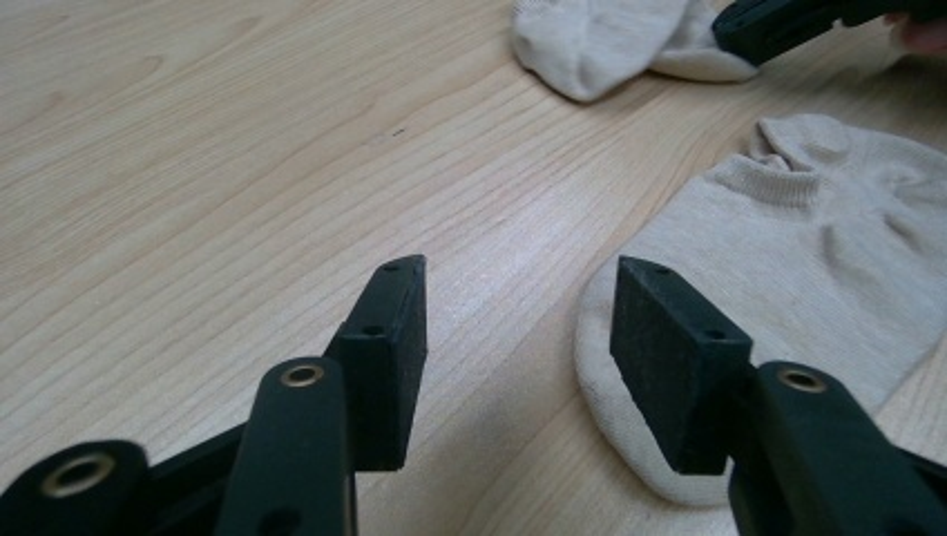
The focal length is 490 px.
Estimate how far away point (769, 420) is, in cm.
6.1
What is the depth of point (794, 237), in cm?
16.0
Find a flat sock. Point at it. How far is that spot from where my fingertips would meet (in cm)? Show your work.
Where the fingertips would meet: at (517, 296), depth ≈ 11.2 cm
Flat sock: at (805, 269), depth ≈ 15.3 cm
Ahead = object depth − fingertip depth = 15.3 − 11.2 = 4.1 cm
Right of the fingertips ≈ 9.6 cm
Down from the fingertips ≈ -0.6 cm
Distance = √(ahead² + right² + down²) = √(4.1² + 9.6² + (-0.6)²) = 10.5 cm
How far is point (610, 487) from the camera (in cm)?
12.1
